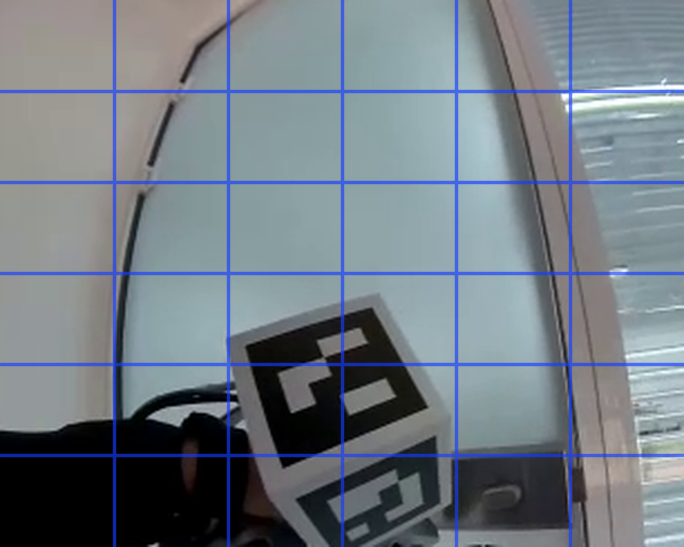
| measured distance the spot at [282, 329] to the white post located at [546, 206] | 316 millimeters |
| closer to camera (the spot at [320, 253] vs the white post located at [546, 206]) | the white post located at [546, 206] |
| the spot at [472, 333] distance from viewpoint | 345 millimeters |
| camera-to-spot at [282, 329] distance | 138 millimeters |
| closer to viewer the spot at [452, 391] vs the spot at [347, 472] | the spot at [347, 472] |
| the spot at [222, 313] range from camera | 570 millimeters |
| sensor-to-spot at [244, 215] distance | 618 millimeters |
